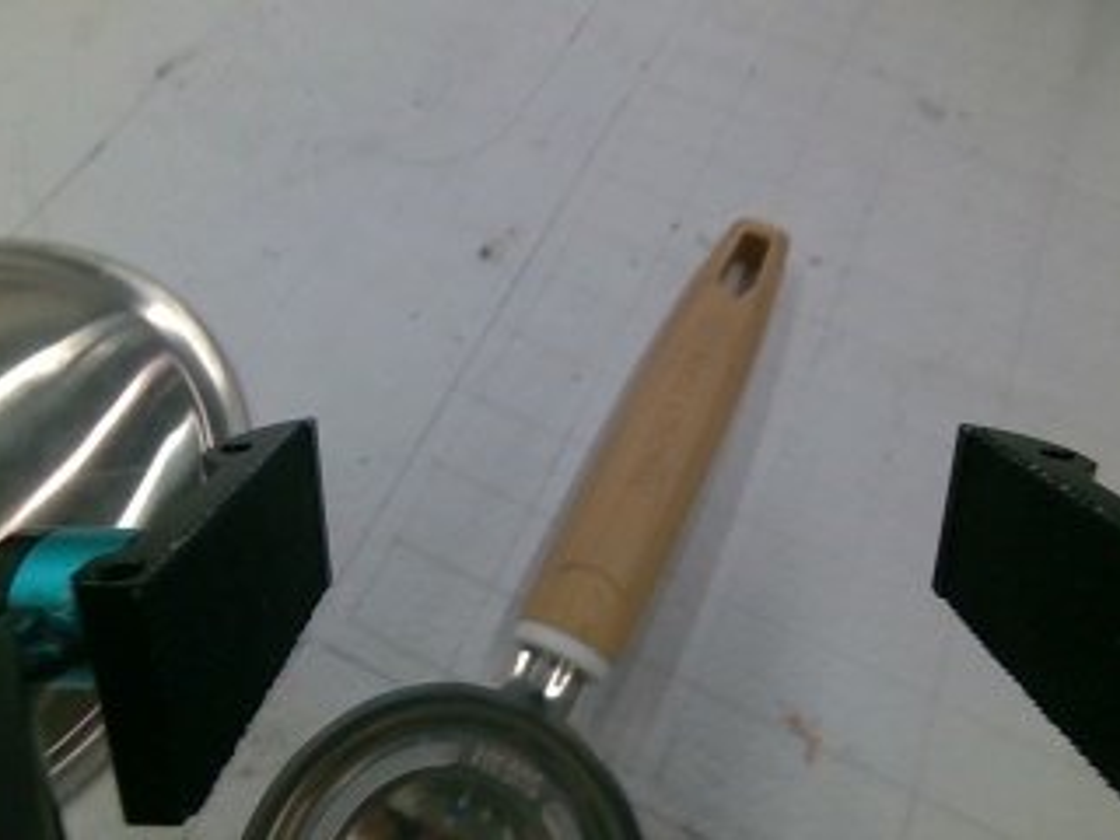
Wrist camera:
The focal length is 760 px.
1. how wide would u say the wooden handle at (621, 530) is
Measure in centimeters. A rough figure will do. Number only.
2
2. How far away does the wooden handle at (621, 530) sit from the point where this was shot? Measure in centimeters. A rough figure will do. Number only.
15
